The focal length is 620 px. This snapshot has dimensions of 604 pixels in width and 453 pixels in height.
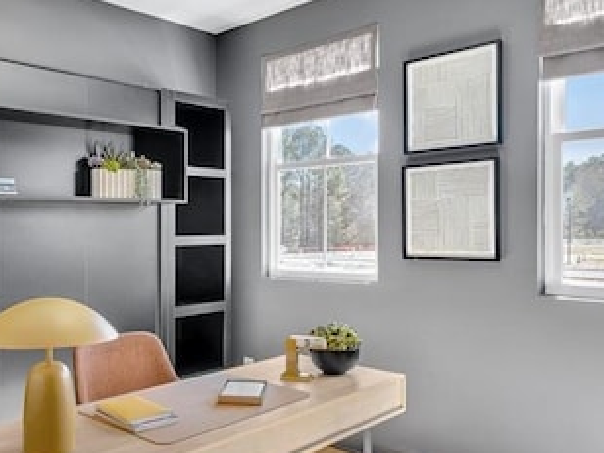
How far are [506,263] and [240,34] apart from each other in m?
2.45

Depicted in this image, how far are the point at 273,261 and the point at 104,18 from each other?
193cm

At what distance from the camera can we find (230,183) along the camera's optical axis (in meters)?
4.36

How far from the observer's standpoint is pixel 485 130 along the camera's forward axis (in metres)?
3.23

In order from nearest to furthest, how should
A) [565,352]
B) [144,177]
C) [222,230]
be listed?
[565,352] → [144,177] → [222,230]

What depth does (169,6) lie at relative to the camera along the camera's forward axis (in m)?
3.94

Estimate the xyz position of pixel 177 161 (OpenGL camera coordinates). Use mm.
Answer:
(-780, 398, -3743)

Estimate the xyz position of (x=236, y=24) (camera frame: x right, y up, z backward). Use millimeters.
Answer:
(-481, 1427, -4356)

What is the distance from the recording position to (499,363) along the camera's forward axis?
3.21 metres

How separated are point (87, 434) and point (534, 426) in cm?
226

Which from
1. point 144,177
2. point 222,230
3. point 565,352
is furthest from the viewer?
point 222,230

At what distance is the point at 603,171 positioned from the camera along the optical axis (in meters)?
2.99

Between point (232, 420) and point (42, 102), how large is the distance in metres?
2.24

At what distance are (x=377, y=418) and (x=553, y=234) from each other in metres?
1.41

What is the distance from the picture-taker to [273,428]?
184 centimetres

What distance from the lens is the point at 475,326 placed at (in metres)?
3.30

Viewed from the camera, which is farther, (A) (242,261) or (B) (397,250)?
(A) (242,261)

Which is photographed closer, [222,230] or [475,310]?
[475,310]

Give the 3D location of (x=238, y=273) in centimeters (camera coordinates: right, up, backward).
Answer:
(-48, -34, -443)

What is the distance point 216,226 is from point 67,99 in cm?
139

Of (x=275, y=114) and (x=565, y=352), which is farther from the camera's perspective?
(x=275, y=114)

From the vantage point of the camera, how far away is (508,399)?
3178mm

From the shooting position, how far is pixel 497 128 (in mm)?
3190
